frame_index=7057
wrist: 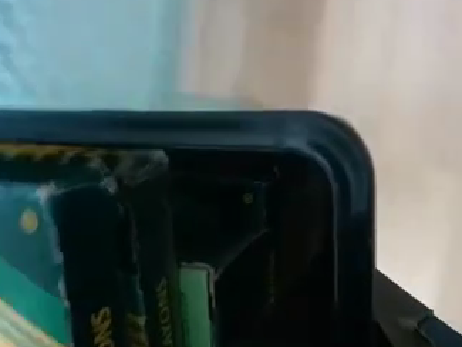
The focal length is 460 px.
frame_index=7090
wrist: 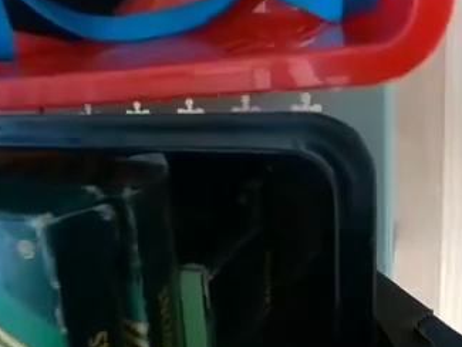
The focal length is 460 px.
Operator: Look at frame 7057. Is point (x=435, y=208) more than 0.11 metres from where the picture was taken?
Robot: yes
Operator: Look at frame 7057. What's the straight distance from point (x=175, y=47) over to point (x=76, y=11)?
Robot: 0.086 metres
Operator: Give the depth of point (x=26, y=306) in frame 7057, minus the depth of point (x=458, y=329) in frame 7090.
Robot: -0.164 metres
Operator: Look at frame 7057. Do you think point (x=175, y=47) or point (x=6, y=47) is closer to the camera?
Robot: point (x=175, y=47)
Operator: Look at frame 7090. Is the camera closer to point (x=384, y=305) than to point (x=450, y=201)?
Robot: yes
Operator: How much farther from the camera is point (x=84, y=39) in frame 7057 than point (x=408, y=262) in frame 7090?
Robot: 0.108 metres
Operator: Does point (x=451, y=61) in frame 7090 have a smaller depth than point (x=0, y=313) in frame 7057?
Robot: no
